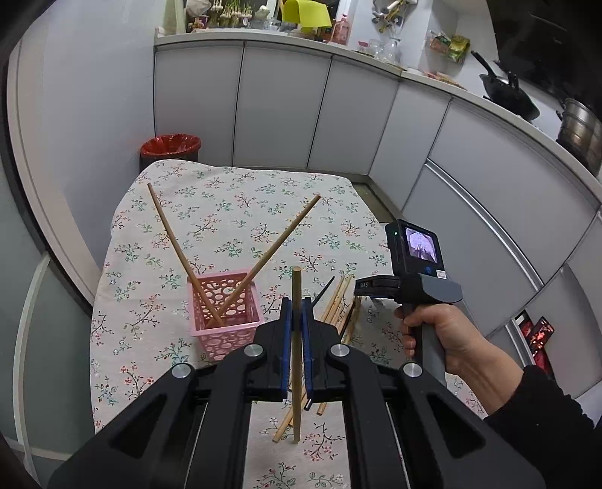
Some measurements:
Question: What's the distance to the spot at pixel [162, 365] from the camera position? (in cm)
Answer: 24.1 centimetres.

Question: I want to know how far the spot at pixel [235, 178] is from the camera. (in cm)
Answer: 56.8 centimetres.

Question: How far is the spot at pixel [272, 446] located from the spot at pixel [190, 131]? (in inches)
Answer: 44.8 inches.

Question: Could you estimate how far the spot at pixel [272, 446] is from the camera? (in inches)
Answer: 7.8 inches.

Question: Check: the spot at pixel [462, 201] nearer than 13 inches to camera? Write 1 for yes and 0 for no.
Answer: 0

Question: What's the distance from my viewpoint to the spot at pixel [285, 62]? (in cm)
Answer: 76.2 centimetres.

